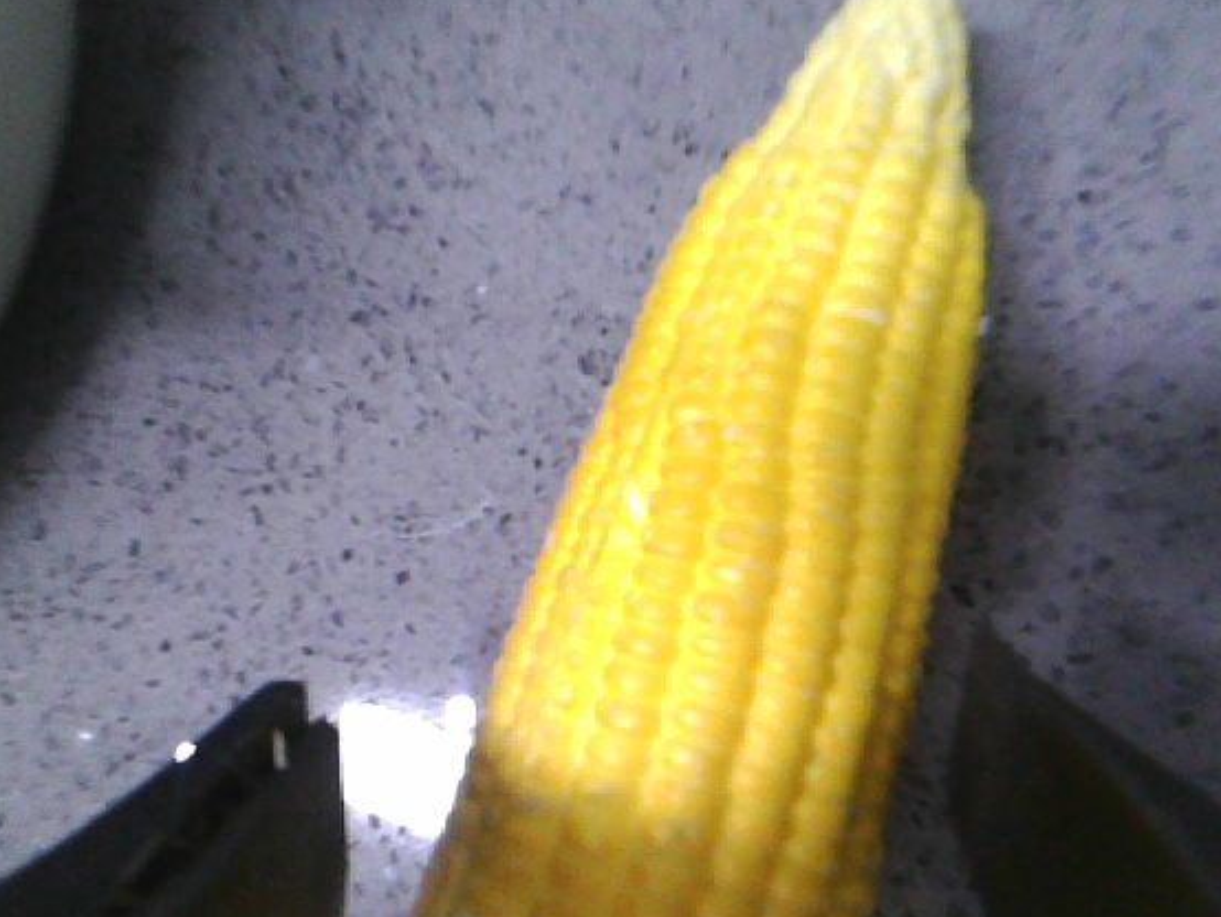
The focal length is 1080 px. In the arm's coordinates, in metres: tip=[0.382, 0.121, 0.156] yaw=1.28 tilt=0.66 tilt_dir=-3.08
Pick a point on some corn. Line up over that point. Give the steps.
Corn: at (662, 843)
Going straight down, the gripper lands at: (646, 753)
Gap right in the picture ≈ 0.001 m
Gap up in the picture ≈ -0.009 m
Picture right, in the arm's axes = (cos(yaw), sin(yaw)) = (cos(1.28), sin(1.28)) = (0.287, 0.958)
Picture up, in the arm's axes = (-sin(yaw), cos(yaw)) = (-0.958, 0.287)
Move = gap right × picture right + gap up × picture up = 0.001 × (0.287, 0.958) + (-0.009) × (-0.958, 0.287) = (0.009, -0.002) m
Target = tip + move = (0.382, 0.121) + (0.009, -0.002) = (0.391, 0.119) m
Distance to move = √(0.009² + (-0.002)²) = 0.009 m
Already lined up (within 0.02 m)? 0.009 < 0.02, so yes
